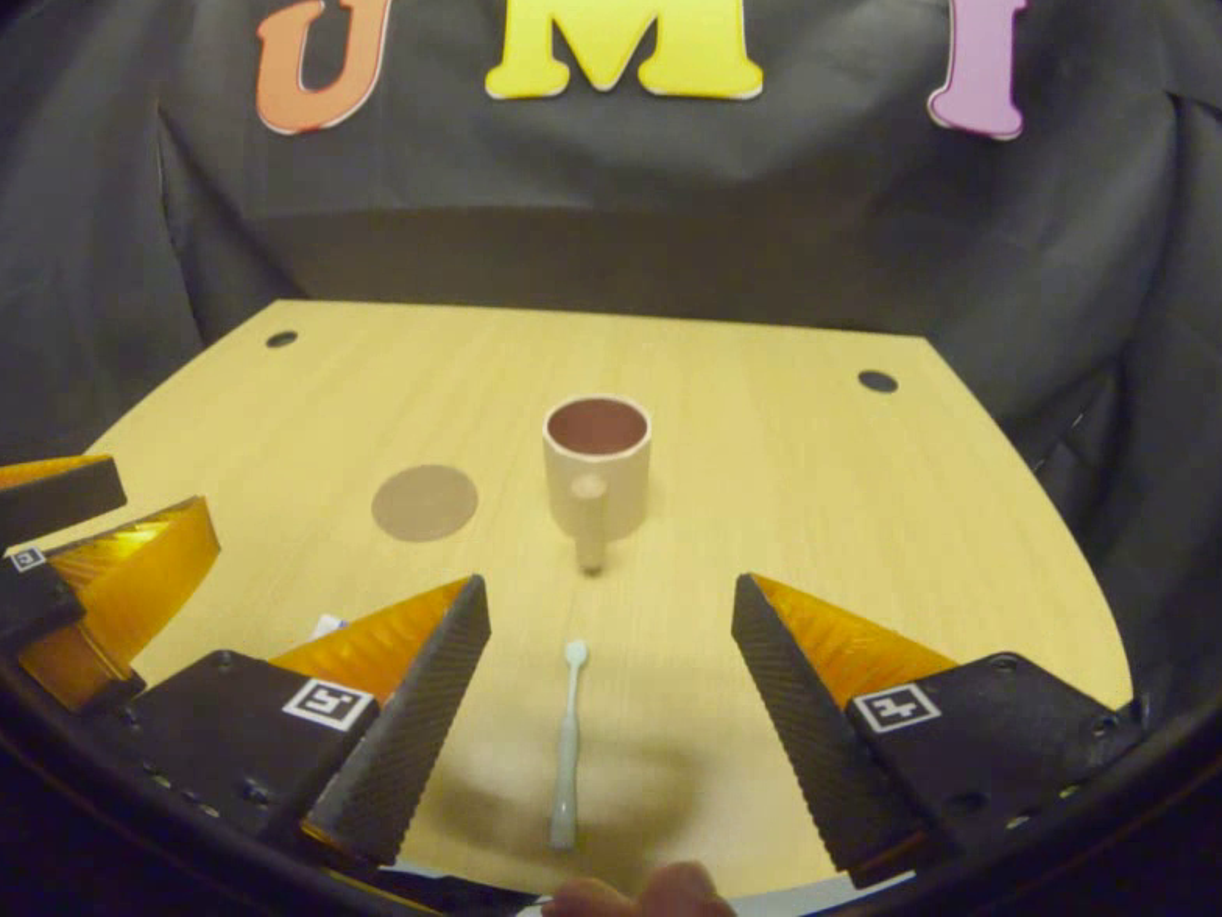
[request] Is the cup too wide to fit in the gripper, which opens to 100 mm?
[reply] nope
[request] How must the cup at (594, 460) translate in the camera frame (left/right, up/down, forward/back) to arrive where the coaster at (426, 501) is? Give it in mm.
[reply] left: 144, then down: 52, then forward: 90
[request] Hey, the place where the coaster at (426, 501) is: how would the toothbrush at (566, 741) have to move to get there, in the camera's left/right, up/down and forward/back? Give it in mm.
[reply] left: 129, then up: 122, then forward: 175
